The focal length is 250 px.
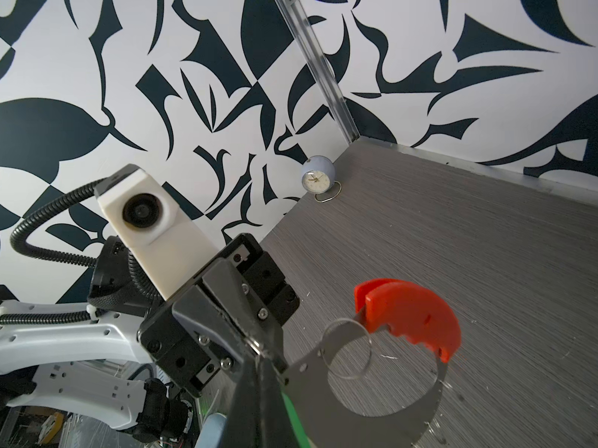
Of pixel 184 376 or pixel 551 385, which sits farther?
pixel 551 385

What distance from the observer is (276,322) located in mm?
172

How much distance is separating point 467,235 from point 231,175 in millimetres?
529

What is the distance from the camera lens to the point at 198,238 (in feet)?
0.541

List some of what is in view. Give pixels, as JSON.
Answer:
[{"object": "keyring", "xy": [347, 349]}]

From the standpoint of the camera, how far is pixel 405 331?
13.6 centimetres

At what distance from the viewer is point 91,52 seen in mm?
432

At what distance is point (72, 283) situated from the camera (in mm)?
563

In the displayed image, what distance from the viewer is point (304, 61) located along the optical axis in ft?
2.171

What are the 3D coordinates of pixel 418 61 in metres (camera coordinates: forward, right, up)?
(0.485, 0.205, 0.268)

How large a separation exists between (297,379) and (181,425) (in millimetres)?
540

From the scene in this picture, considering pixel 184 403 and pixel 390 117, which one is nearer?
pixel 184 403

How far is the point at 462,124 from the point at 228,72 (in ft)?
1.622

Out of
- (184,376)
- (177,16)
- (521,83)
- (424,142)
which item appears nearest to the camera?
(184,376)

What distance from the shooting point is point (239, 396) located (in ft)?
0.229

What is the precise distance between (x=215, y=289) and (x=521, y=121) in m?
0.515

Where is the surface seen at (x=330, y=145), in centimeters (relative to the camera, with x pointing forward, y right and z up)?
(80.9, 9.1, 23.0)

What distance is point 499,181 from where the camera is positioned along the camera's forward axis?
0.489 m
